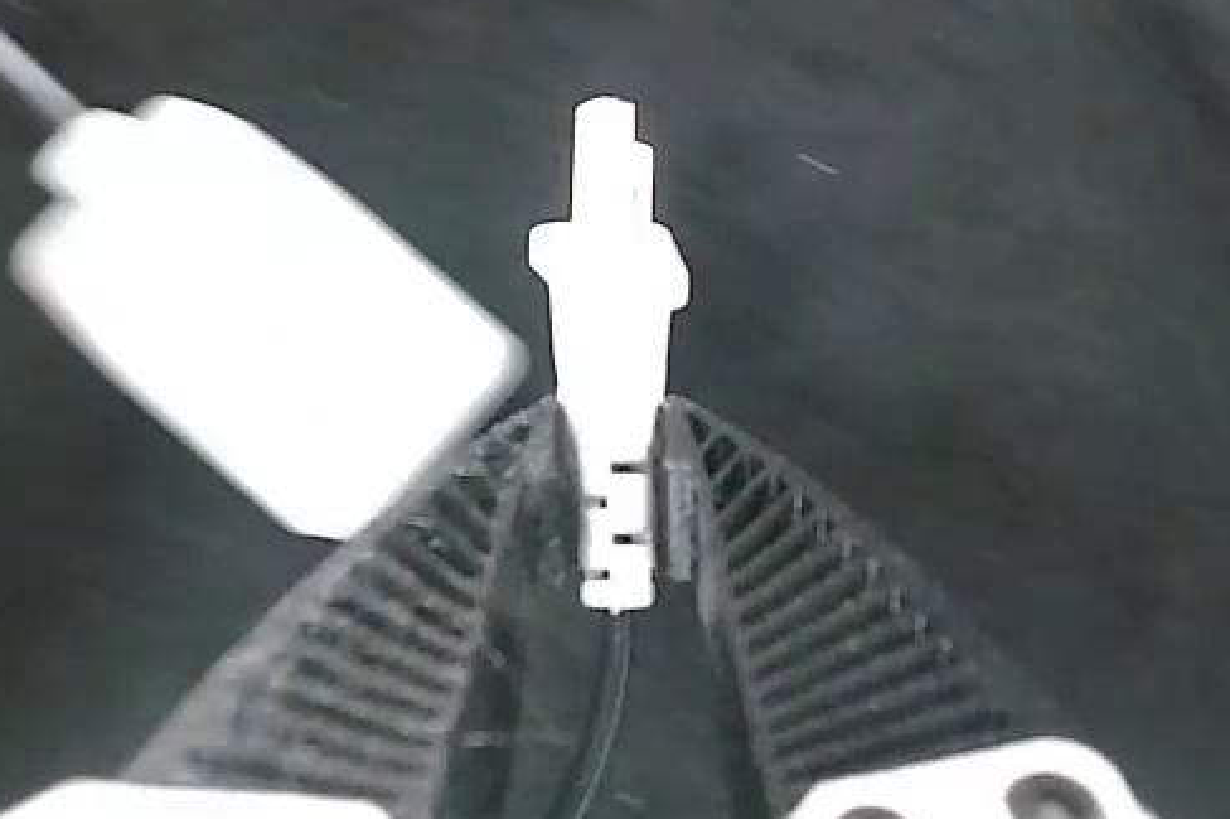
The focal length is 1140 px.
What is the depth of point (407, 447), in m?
0.129
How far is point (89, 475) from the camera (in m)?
0.146
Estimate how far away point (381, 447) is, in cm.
12.9
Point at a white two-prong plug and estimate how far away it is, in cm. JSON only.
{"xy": [606, 280], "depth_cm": 11.1}
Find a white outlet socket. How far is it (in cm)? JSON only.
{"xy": [255, 308], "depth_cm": 13.0}
